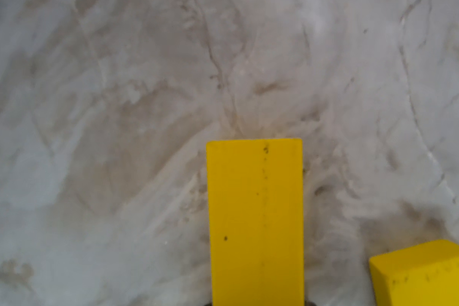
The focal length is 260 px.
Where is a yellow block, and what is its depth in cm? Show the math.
Location: (253, 169)
Opposite edges: (211, 267), (303, 264)
Size in pixels = sqrt((303 - 211)^2 + (267 - 264)^2) = 92 px
Physical size: about 2.9 cm
Distance = focal length * physical size / size in pixels = 260 * 2.9 / 92 = 8.2 cm
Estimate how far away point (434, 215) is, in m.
0.10
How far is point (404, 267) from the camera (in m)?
0.09
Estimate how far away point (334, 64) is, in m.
0.09
